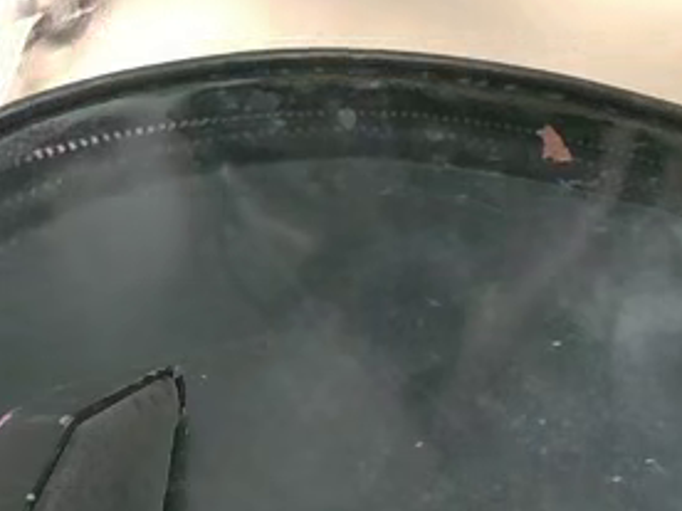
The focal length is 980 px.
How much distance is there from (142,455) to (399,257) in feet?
0.160

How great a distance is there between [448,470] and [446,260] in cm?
3.4

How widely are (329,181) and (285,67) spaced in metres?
0.019

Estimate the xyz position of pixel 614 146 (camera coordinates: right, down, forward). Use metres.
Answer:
(0.040, -0.016, 0.140)

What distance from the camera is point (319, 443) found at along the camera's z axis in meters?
0.107

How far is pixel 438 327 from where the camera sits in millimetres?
121

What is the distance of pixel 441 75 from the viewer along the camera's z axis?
148 millimetres

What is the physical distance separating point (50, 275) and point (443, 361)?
5.0 centimetres

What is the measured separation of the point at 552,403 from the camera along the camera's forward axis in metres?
0.111

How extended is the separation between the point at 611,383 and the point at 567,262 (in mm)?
21

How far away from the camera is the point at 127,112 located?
13.9cm

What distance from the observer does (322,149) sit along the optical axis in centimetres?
14.0

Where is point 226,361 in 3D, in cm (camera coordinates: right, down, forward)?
(-1.3, 1.2, 11.5)

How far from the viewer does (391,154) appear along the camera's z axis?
0.462 feet

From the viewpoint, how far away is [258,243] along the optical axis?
0.129 metres

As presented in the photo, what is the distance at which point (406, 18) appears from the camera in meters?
0.181

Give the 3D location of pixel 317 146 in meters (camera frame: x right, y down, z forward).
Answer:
(-0.003, -0.015, 0.140)
